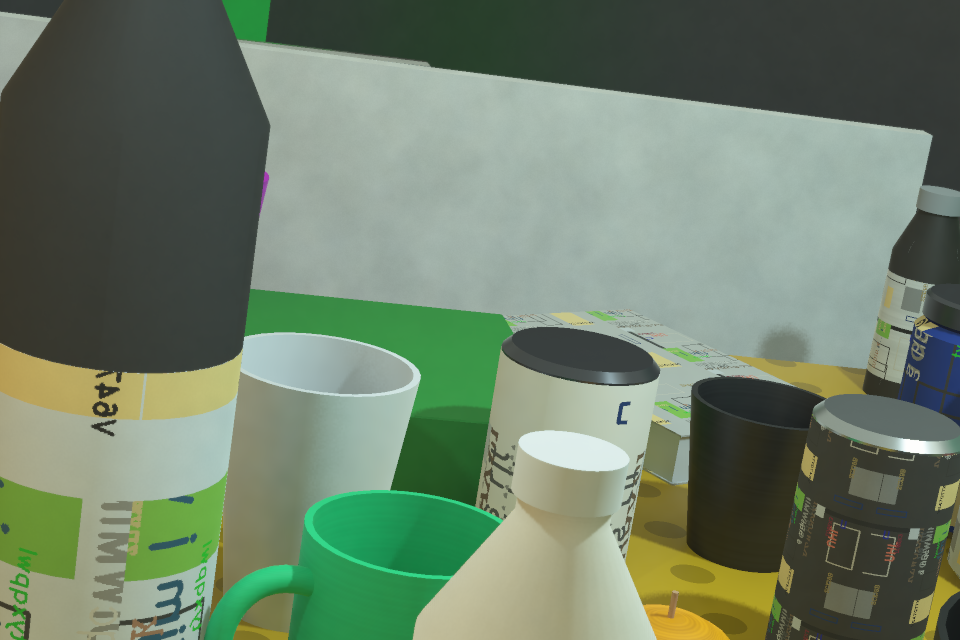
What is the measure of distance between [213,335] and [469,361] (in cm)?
41.2

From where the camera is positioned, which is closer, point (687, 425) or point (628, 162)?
point (687, 425)

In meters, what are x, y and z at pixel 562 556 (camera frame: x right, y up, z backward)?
(0.022, -0.062, -0.513)

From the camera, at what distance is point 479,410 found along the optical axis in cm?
96.5

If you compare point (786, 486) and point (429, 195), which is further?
point (429, 195)

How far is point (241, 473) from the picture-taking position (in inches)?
31.59

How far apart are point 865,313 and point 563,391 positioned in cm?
73.3

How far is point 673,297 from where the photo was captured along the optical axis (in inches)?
59.80

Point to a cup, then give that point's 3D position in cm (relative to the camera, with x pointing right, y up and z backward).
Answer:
(306, 445), at (-7.0, -5.0, -78.5)

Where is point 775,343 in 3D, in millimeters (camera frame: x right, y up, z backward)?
(233, -19, -1543)

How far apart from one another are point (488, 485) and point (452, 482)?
58mm

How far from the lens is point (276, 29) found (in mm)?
4281

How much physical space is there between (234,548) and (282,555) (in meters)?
0.025

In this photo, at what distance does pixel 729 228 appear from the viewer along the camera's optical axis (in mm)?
1510

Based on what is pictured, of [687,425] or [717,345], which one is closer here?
[687,425]

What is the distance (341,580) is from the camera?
26.89 inches

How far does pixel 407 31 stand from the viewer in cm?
409.8

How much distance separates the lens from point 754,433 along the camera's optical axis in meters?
0.934
